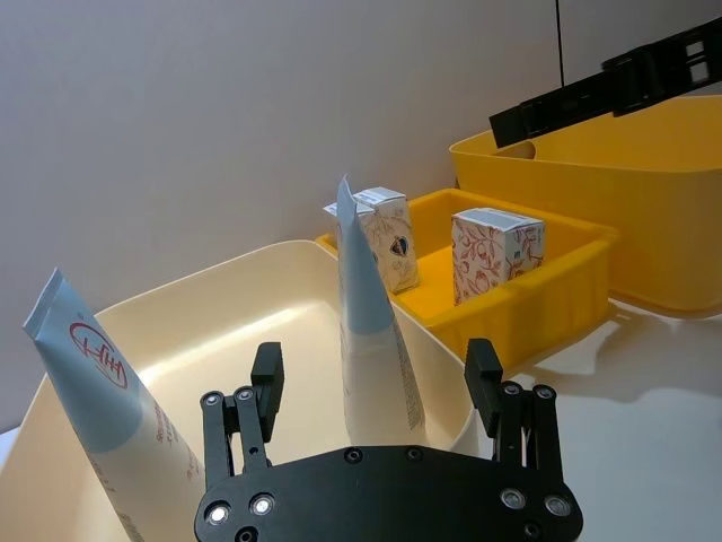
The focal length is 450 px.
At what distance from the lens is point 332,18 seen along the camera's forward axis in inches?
17.06

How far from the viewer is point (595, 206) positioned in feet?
1.129

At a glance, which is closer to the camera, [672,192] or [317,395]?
[672,192]

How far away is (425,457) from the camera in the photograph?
129mm

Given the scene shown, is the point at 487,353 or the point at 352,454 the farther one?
the point at 487,353

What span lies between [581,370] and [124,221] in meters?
0.411

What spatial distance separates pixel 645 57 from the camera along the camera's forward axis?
7.18 inches

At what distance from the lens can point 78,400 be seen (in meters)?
0.174

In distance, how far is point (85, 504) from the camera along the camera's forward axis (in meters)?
0.302

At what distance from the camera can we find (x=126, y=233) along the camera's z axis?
42.2 cm

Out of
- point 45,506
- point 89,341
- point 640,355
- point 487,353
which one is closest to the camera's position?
point 487,353

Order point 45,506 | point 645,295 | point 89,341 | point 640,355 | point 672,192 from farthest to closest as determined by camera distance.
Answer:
point 645,295 → point 640,355 → point 672,192 → point 45,506 → point 89,341

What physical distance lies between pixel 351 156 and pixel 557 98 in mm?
299

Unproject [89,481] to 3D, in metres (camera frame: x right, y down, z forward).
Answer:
(-0.197, 0.152, 0.320)

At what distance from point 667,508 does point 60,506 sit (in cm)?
35.0

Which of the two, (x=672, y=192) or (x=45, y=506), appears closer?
(x=45, y=506)

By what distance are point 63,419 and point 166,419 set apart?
0.166 meters

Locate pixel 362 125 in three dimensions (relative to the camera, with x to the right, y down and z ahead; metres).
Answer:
(0.003, -0.158, 0.479)

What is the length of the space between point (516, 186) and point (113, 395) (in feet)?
1.205

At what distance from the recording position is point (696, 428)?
0.828ft

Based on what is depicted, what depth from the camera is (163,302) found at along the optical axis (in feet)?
1.463

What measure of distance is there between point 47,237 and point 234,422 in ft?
1.136

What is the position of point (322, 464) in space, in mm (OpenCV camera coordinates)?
(-11, 55, 128)
